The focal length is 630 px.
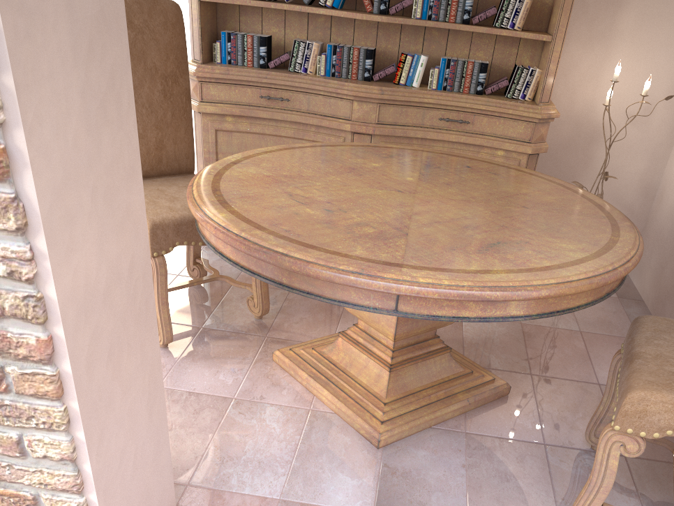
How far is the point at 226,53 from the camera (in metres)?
3.64

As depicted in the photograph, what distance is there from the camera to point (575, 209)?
2.28 meters

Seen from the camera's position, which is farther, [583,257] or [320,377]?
[320,377]

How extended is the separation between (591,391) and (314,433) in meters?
1.22

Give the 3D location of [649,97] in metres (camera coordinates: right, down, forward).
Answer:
(1.63, -0.78, 3.57)

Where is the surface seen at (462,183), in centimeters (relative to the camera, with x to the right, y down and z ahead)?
(46, -25, 247)

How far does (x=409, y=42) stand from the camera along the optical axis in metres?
3.63

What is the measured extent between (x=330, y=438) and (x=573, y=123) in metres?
2.40

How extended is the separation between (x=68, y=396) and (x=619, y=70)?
9.73 feet

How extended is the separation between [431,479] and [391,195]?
37.7 inches

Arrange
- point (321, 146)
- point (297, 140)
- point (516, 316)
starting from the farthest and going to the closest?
1. point (297, 140)
2. point (321, 146)
3. point (516, 316)

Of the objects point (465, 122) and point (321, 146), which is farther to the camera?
point (465, 122)

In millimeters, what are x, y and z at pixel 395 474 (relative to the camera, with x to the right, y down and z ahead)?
(193, 711, 1974)

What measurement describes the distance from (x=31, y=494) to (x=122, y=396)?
10.9 inches

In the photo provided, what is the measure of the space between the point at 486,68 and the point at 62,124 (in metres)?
2.71

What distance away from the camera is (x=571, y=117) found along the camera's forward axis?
12.0 ft

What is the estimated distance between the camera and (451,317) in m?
1.63

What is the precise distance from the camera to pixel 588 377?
8.74ft

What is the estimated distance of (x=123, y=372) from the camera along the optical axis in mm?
1363

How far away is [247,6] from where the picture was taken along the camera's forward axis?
371cm

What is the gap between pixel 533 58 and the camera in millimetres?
3560

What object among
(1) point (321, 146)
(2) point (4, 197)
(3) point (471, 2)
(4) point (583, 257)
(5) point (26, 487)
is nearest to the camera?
(2) point (4, 197)

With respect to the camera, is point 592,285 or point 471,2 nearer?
point 592,285
